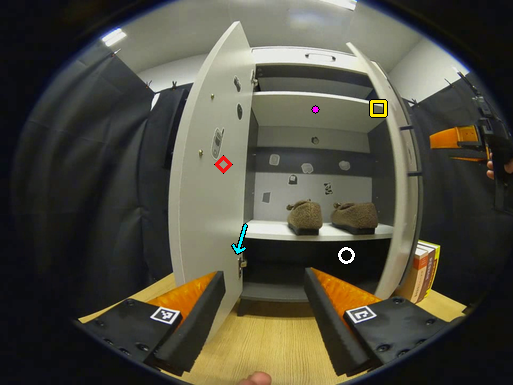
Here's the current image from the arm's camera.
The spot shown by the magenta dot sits 0.499 m from the camera.
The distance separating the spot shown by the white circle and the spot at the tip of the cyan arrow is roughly 0.530 m.
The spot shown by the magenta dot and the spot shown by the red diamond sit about 0.438 m from each other.
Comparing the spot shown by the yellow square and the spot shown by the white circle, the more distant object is the spot shown by the white circle.
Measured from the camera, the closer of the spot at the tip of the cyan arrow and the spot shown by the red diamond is the spot shown by the red diamond.
